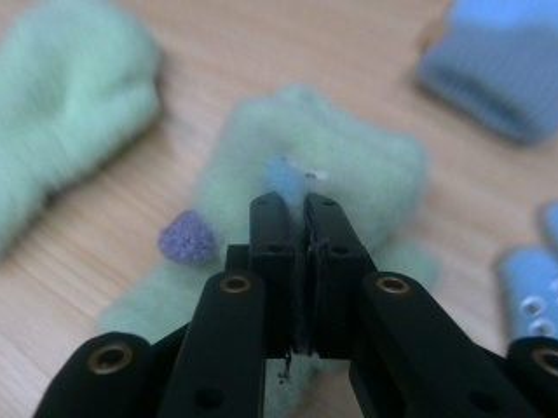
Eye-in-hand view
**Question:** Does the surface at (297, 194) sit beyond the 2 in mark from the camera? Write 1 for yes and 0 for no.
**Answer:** 1

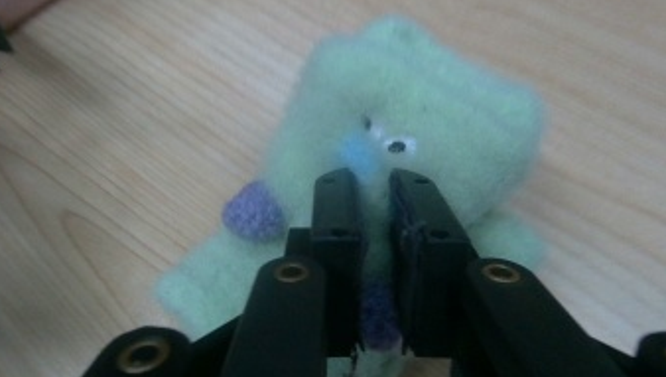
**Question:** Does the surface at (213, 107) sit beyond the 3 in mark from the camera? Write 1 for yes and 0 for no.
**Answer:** 1

